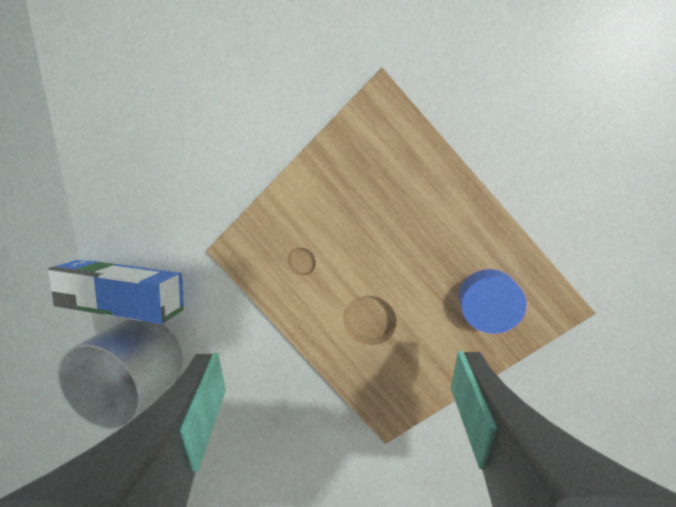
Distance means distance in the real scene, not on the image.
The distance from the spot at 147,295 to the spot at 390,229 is 11 cm.
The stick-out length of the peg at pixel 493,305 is 1 cm.
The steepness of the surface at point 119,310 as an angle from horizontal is 1 deg.
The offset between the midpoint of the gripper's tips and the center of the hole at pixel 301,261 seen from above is 3 cm.
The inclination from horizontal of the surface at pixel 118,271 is 90 deg.
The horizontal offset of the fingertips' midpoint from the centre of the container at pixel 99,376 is 11 cm.
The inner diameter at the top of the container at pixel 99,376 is 4 cm.
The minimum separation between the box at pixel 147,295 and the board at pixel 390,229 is 2 cm.
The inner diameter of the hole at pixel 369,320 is 2 cm.
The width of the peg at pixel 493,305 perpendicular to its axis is 2 cm.
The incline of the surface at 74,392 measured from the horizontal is 90 deg.
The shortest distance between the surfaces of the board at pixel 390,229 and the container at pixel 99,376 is 5 cm.
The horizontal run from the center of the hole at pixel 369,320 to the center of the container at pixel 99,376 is 12 cm.
